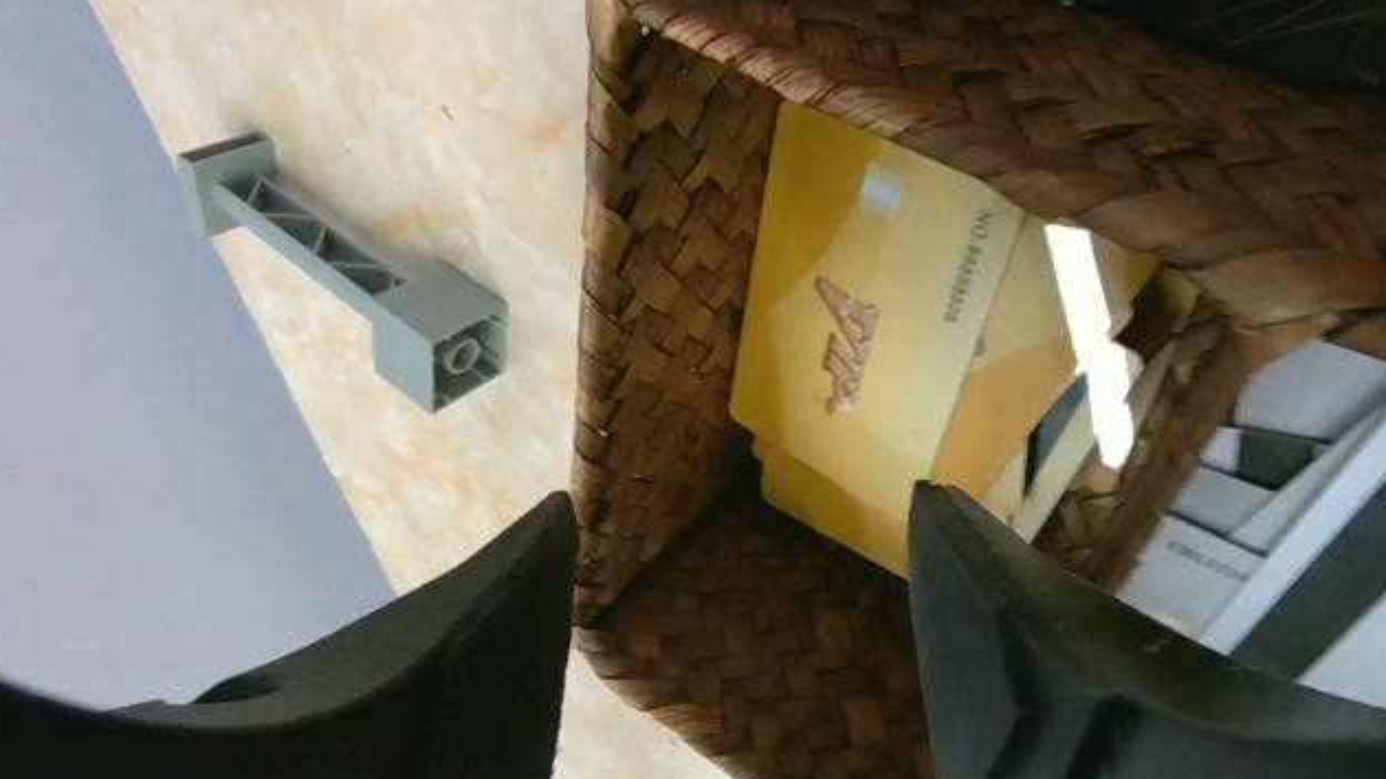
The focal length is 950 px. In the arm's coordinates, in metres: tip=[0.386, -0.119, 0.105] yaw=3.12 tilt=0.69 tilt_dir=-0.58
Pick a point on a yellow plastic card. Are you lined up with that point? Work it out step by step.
Yellow plastic card: pixel (867, 328)
Where the gripper would land, going straight down: (936, 353)
Error right in the image ≈ -0.016 m
Error up in the image ≈ 0.001 m
Image right, in the arm's axes = (cos(yaw), sin(yaw)) = (cos(3.12), sin(3.12)) = (-1.000, 0.022)
Image up, in the arm's axes = (-sin(yaw), cos(yaw)) = (-0.022, -1.000)
Move = error right · image right + error up · image up = -0.016 · (-1.000, 0.022) + 0.001 · (-0.022, -1.000) = (0.016, -0.001) m
Goal = tip + move = (0.386, -0.119) + (0.016, -0.001) = (0.402, -0.120) m
Length of the move = √(0.016² + (-0.001)²) = 0.016 m
Lined up (within 0.02 m)? 0.016 < 0.02, so yes
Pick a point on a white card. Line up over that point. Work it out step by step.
White card: pixel (1217, 557)
Where the gripper would land, going straight down: (936, 353)
Error right in the image ≈ 0.061 m
Error up in the image ≈ -0.029 m
Image right, in the arm's axes = (cos(yaw), sin(yaw)) = (cos(3.12), sin(3.12)) = (-1.000, 0.022)
Image up, in the arm's axes = (-sin(yaw), cos(yaw)) = (-0.022, -1.000)
Move = error right · image right + error up · image up = 0.061 · (-1.000, 0.022) + (-0.029) · (-0.022, -1.000) = (-0.060, 0.030) m
Goal = tip + move = (0.386, -0.119) + (-0.060, 0.030) = (0.326, -0.089) m
Length of the move = √((-0.060)² + 0.030²) = 0.067 m
Already lined up (within 0.02 m)? 0.067 ≥ 0.02, so no
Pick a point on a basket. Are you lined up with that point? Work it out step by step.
Basket: pixel (667, 212)
Where the gripper would land, going straight down: (936, 353)
Error right in the image ≈ -0.038 m
Error up in the image ≈ 0.032 m
Image right, in the arm's axes = (cos(yaw), sin(yaw)) = (cos(3.12), sin(3.12)) = (-1.000, 0.022)
Image up, in the arm's axes = (-sin(yaw), cos(yaw)) = (-0.022, -1.000)
Move = error right · image right + error up · image up = -0.038 · (-1.000, 0.022) + 0.032 · (-0.022, -1.000) = (0.037, -0.033) m
Goal = tip + move = (0.386, -0.119) + (0.037, -0.033) = (0.423, -0.152) m
Length of the move = √(0.037² + (-0.033)²) = 0.050 m
Lined up (within 0.02 m)? 0.050 ≥ 0.02, so no
